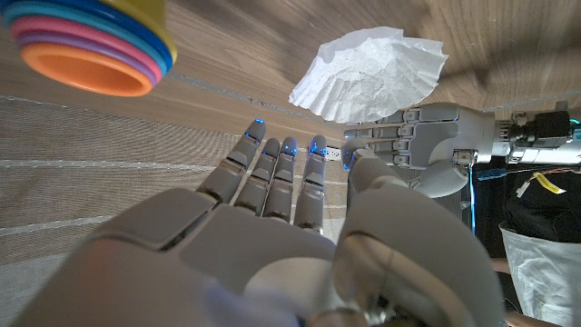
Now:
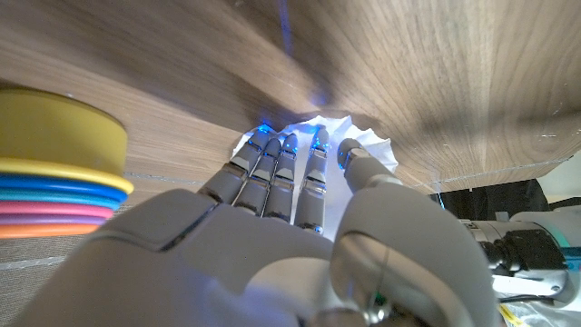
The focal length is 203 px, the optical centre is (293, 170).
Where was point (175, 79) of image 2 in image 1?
out of view
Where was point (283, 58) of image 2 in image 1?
out of view
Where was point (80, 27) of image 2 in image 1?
out of view
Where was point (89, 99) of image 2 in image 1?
out of view
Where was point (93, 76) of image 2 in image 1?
out of view
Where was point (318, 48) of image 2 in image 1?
out of view
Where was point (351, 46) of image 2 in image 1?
out of view
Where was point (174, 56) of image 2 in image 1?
out of view
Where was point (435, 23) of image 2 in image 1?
out of view
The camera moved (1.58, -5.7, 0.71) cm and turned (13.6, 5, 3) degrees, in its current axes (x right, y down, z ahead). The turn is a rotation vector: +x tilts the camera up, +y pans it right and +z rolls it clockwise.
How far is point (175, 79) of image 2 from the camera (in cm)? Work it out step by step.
Match in image 1: out of view, so can't triangulate
Depth ≈ 11.6 cm
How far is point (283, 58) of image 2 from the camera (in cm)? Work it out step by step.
Match in image 1: out of view, so can't triangulate
Depth ≈ 10.9 cm
